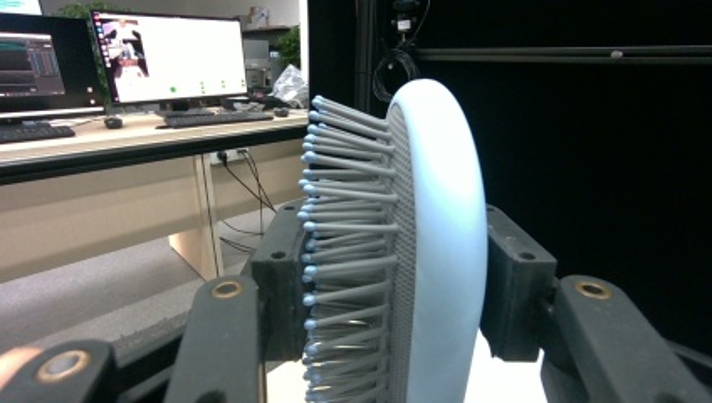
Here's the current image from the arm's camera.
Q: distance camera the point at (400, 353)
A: 8.0 cm.
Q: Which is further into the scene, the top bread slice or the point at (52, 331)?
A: Top bread slice not found.
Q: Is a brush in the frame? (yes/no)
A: Yes.
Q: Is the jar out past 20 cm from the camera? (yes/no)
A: No jar in this image.
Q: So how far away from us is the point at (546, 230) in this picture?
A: 107.0 cm.
